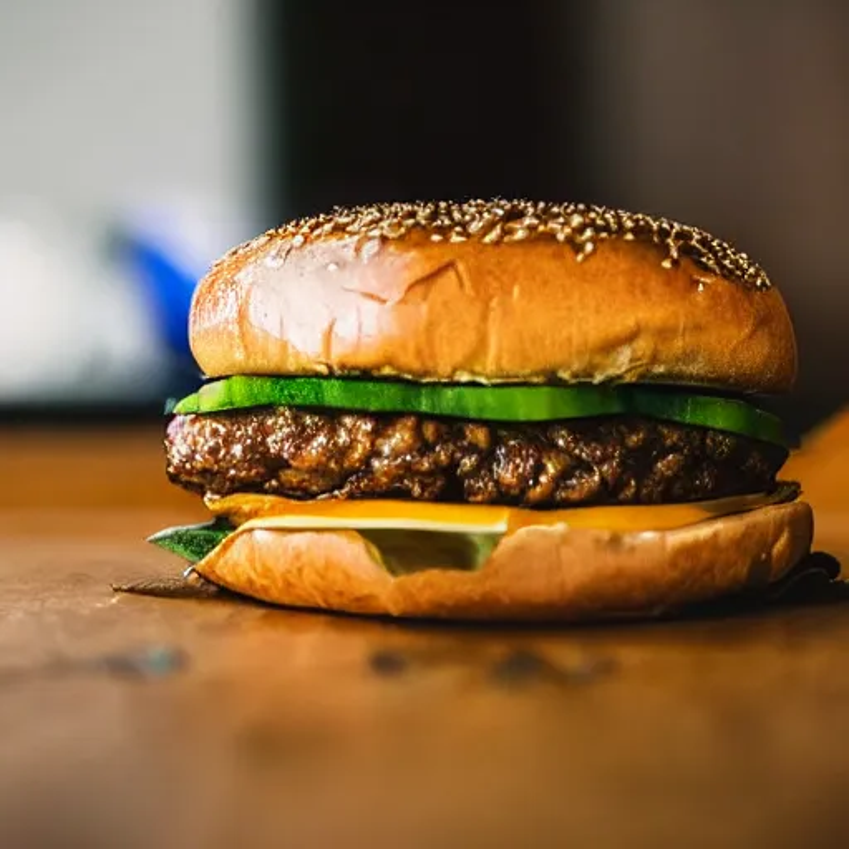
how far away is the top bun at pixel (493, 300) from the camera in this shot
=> 32.9 cm
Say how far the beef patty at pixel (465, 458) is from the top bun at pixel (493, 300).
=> 2.8 cm
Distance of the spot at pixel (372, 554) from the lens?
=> 32.9 cm
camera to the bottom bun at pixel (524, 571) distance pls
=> 32.4 cm
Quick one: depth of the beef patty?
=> 33.1 cm
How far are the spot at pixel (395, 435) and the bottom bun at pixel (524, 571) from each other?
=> 3.3 cm
